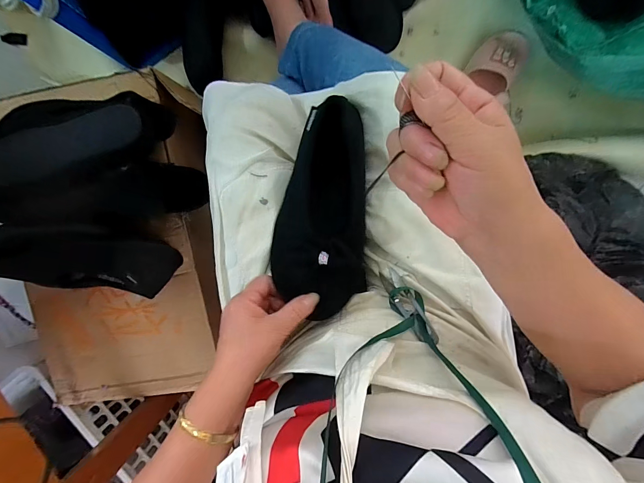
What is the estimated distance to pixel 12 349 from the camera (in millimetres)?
908

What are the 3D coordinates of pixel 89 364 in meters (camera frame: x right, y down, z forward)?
(-0.415, 0.220, 0.575)

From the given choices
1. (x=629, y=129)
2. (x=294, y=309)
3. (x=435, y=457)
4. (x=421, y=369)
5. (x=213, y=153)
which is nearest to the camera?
(x=435, y=457)

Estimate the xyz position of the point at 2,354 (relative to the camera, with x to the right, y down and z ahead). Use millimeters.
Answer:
(-883, 313, 892)

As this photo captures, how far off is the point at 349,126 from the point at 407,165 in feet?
0.509

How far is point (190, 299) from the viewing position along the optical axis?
22.30 inches

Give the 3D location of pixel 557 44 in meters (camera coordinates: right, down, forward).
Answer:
(0.417, -0.349, 0.572)

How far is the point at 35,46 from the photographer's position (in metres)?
0.802

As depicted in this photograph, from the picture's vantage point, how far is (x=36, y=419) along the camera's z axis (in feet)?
2.316

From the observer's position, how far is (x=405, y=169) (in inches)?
8.47

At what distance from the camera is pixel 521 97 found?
2.450 ft

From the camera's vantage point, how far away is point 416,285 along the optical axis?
37.7cm

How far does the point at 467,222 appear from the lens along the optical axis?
0.216 meters

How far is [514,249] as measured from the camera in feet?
0.709

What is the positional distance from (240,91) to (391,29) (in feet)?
1.513

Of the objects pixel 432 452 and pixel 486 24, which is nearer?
pixel 432 452

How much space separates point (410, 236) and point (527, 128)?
0.620 meters

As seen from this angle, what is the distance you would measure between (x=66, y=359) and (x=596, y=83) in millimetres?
1077

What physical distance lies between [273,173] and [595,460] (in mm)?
366

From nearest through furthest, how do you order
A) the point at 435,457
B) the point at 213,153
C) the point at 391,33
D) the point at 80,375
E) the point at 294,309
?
the point at 435,457 < the point at 294,309 < the point at 213,153 < the point at 80,375 < the point at 391,33

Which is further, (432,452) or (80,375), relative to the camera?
(80,375)

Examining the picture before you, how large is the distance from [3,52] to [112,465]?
3.765ft

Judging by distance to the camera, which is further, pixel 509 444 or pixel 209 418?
pixel 209 418
